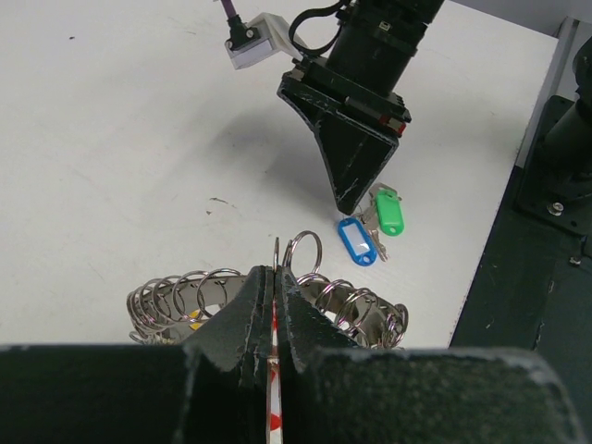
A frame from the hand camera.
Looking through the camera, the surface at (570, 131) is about 410 millimetres away.
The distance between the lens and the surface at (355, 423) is 31 millimetres.
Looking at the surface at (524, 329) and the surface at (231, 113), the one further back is the surface at (231, 113).
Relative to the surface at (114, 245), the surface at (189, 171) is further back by 52 millimetres.
